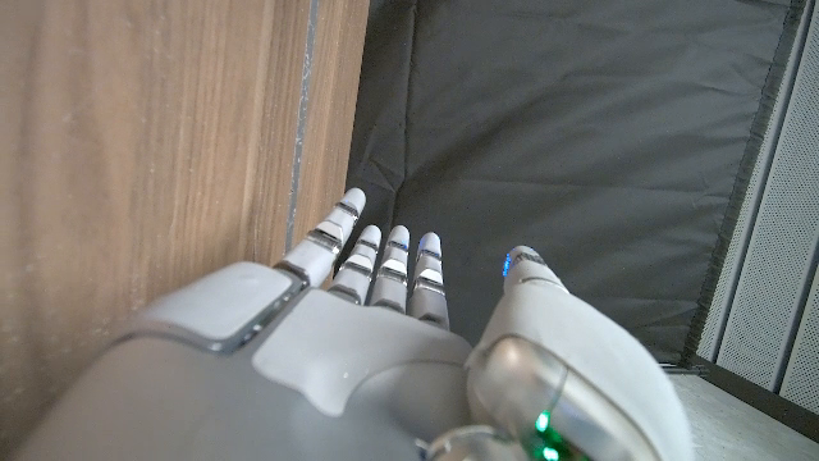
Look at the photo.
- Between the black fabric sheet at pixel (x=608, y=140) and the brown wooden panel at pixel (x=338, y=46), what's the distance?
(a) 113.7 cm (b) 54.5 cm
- (b) 54.5 cm
